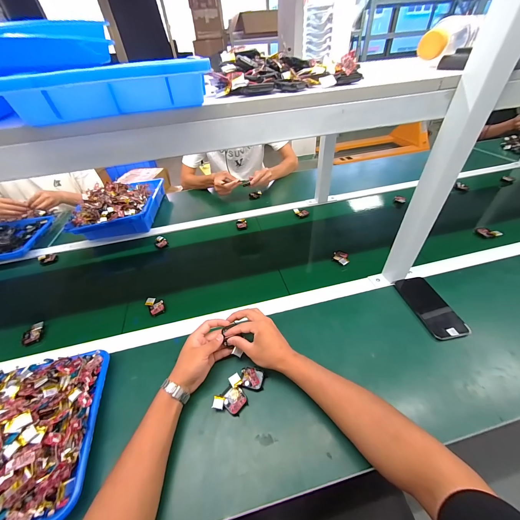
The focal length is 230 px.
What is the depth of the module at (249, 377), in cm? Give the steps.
Edge pixels: (228, 378), (263, 384)
Actual size parallel to the image plane ≈ 6.8 cm
Apparent size = sqrt((263 - 228)^2 + (384 - 378)^2) = 36 px
Depth = focal length * actual size / apparent size = 230 * 6.8 / 36 = 43.4 cm
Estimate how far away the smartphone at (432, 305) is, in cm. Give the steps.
Edge pixels: (402, 279), (456, 338)
Actual size parallel to the image plane ≈ 18.6 cm
Apparent size = sqrt((456 - 402)^2 + (338 - 279)^2) = 80 px
Depth = focal length * actual size / apparent size = 230 * 18.6 / 80 = 53.5 cm
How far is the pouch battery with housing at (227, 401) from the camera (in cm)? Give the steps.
Edge pixels: (212, 403), (247, 403)
Actual size parallel to the image plane ≈ 6.3 cm
Apparent size = 247 - 212 = 35 px
Depth = focal length * actual size / apparent size = 230 * 6.3 / 35 = 41.4 cm
